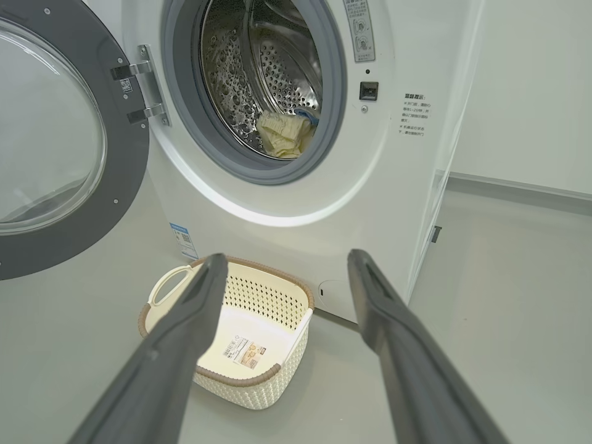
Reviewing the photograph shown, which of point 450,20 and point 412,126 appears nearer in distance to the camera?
point 450,20

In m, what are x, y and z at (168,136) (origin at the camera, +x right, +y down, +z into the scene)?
(-0.253, -0.169, 0.598)

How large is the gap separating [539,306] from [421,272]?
0.244 m

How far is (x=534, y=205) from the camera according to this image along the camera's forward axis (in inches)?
37.83

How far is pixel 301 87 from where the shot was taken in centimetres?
74.7

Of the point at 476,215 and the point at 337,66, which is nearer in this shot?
the point at 337,66

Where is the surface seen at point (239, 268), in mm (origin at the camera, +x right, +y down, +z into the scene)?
(-118, 97, 640)

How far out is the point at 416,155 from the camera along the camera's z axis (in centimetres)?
37.1

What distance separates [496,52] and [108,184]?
0.942m

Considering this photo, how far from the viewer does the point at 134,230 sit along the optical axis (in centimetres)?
101.3

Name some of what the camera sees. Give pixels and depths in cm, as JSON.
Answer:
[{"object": "plain white wall", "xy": [573, 92], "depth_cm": 75.5}]

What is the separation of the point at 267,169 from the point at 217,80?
25.2cm

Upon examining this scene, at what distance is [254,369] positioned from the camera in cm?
57.9

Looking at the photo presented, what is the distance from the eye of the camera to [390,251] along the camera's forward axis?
472 millimetres

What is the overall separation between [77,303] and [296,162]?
692 millimetres

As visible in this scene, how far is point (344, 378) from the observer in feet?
1.843

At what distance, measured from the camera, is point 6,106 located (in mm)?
379
